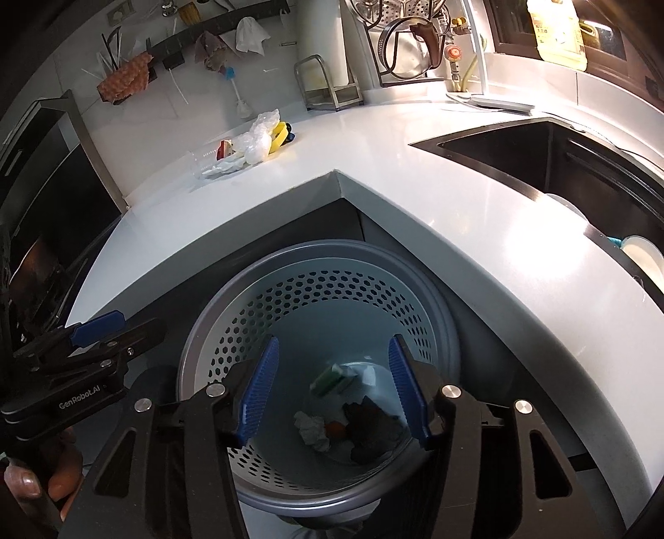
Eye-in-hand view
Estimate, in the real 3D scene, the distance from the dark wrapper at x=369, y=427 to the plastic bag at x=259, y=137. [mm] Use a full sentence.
The distance from the dark wrapper at x=369, y=427 to the plastic bag at x=259, y=137 is 469 mm.

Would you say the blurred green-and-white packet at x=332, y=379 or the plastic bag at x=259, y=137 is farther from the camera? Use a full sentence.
Of the blurred green-and-white packet at x=332, y=379 and the plastic bag at x=259, y=137, the more remote from the camera is the blurred green-and-white packet.

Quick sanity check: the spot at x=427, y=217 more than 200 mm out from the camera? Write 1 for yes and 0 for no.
0

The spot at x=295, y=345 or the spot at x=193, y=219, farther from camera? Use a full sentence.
Seen from the camera, of the spot at x=295, y=345 and the spot at x=193, y=219 the further one is the spot at x=295, y=345.

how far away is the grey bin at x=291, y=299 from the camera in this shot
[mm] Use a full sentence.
From the lens, the grey bin at x=291, y=299 is about 324 mm away.

